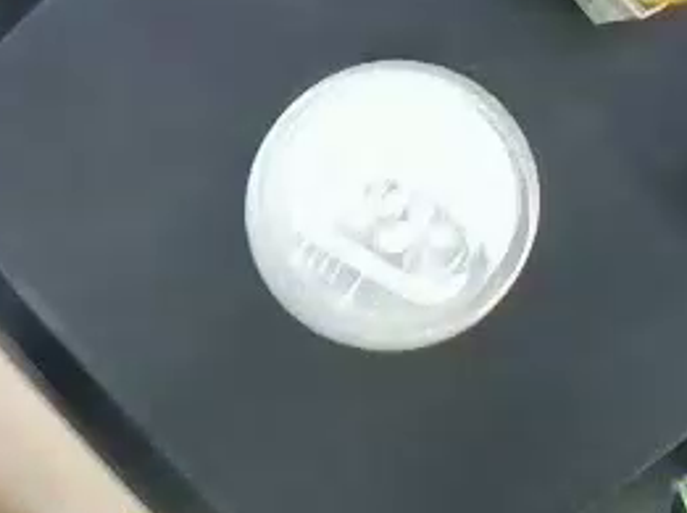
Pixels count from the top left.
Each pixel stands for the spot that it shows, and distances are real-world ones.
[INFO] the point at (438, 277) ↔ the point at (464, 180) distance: 1.9cm.
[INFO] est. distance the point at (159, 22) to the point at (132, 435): 13.4cm.
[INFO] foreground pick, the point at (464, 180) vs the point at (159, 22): The point at (464, 180).
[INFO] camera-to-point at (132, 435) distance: 30.9cm.
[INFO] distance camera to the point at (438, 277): 17.4cm.
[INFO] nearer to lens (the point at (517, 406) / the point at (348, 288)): The point at (348, 288).
